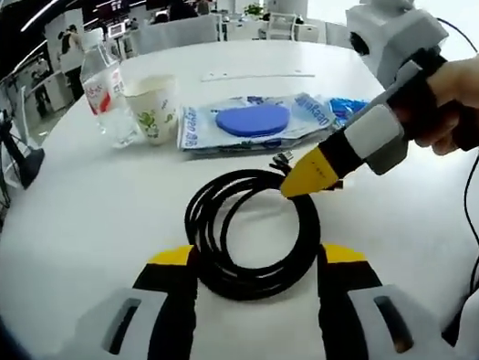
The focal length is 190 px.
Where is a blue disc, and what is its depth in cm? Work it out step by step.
Location: (266, 119)
Endpoints: (217, 124), (289, 117)
Apparent size = sqrt((289 - 217)^2 + (124 - 117)^2) = 72 px
Real size ≈ 10.4 cm
Distance = focal length * real size / apparent size = 190 * 10.4 / 72 = 27.4 cm
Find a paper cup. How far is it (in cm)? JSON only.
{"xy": [151, 96], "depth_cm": 18.7}
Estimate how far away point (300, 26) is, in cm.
252.7
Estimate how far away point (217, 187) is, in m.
0.166
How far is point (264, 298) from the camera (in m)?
0.118
